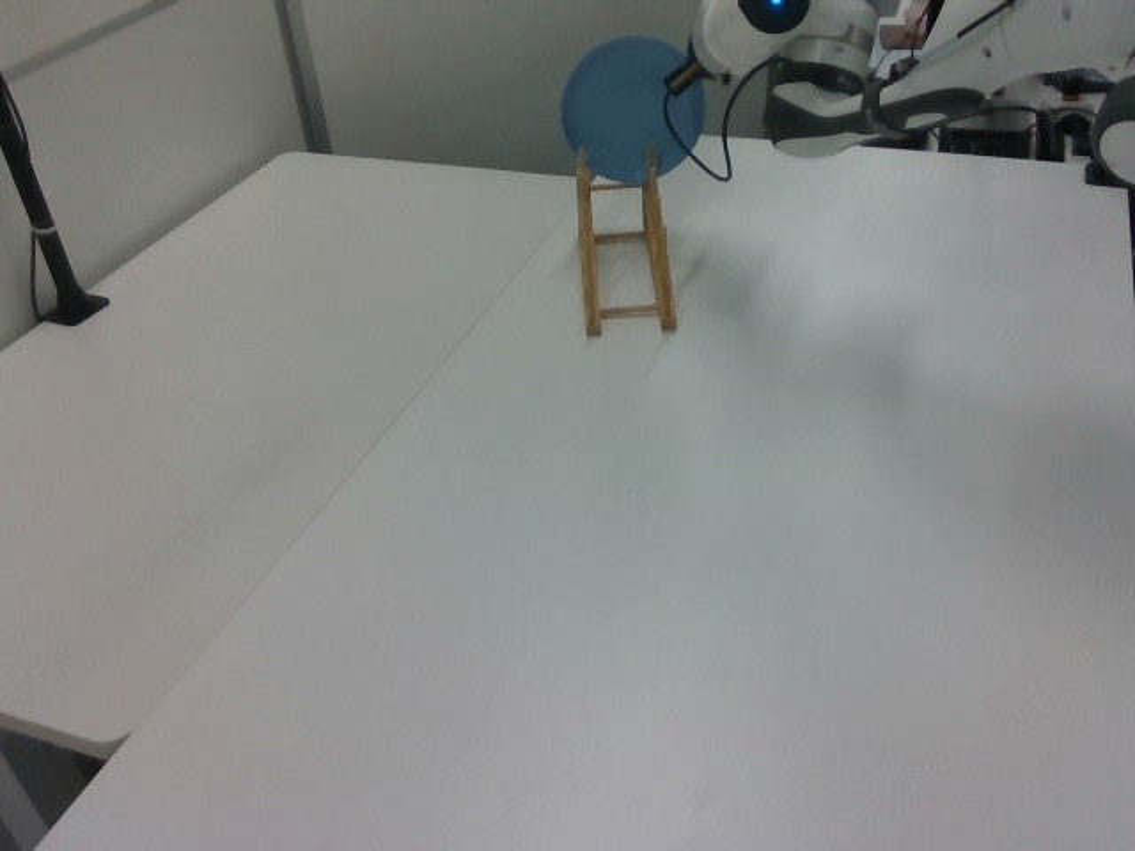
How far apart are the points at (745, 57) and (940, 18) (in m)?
0.222
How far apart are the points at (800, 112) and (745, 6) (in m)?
0.126
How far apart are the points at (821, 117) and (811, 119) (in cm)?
1.2
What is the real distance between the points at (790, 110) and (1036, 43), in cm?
28.1
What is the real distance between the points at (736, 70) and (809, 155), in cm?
13.6
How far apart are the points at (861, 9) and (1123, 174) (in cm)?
36.6
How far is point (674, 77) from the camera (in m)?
1.370
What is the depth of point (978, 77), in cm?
100.3
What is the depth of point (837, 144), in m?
1.160
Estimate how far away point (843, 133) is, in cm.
113.3
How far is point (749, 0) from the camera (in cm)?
110.4
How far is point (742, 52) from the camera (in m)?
1.155
